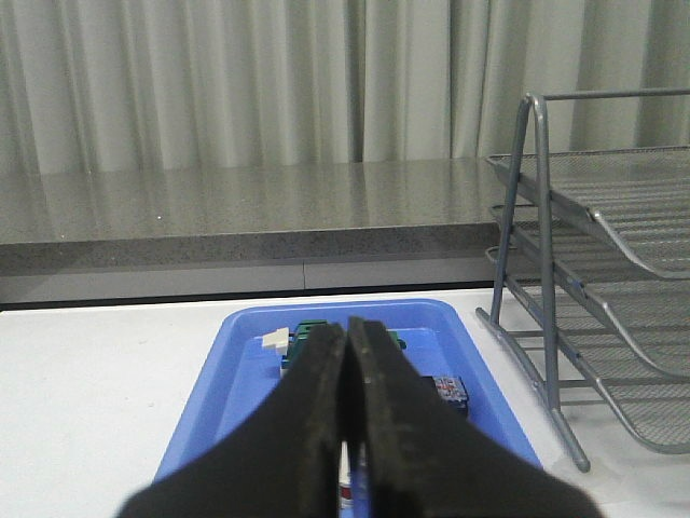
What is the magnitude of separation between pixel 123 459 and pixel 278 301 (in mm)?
316

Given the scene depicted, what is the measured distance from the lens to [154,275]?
2.379 ft

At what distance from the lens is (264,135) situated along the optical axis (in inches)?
50.49

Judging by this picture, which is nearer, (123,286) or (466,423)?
(466,423)

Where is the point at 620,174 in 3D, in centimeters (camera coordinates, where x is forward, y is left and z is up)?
(62.8, -32.4, 7.2)

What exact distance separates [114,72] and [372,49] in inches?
23.48

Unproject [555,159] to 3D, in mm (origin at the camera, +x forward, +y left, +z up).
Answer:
(639, -252, 91)

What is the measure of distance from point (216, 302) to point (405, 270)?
0.868 feet

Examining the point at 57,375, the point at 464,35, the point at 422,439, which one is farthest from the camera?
the point at 464,35

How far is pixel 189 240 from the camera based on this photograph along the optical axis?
70.6cm

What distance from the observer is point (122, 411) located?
491 mm

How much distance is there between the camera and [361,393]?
0.311 feet

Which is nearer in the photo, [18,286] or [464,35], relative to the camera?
[18,286]

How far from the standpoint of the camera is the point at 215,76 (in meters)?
1.217

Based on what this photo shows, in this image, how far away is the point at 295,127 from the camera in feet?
4.110

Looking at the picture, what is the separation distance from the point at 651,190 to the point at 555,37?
0.768 meters

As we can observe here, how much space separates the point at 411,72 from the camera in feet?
3.994

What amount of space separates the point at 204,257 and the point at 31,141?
0.823 metres

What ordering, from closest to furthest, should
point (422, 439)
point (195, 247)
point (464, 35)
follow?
point (422, 439) < point (195, 247) < point (464, 35)

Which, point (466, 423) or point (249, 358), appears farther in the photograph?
point (249, 358)

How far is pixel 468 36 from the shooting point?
1.210 m

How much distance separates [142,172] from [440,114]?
2.350ft

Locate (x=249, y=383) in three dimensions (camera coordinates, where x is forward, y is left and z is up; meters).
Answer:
(0.522, 0.095, -0.146)
